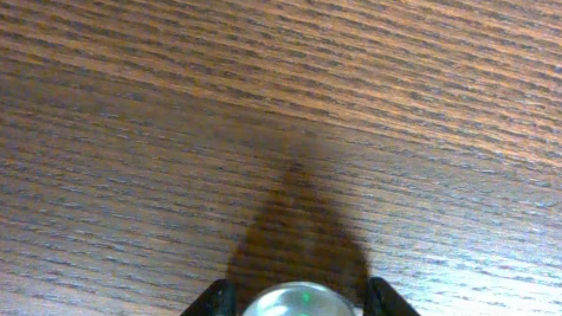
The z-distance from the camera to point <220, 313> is 3.2 inches.
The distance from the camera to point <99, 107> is 3.6 inches.
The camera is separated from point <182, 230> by 3.8 inches.
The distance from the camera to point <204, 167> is 3.6 inches.
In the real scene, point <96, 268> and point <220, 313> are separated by 1.5 inches, point to point.
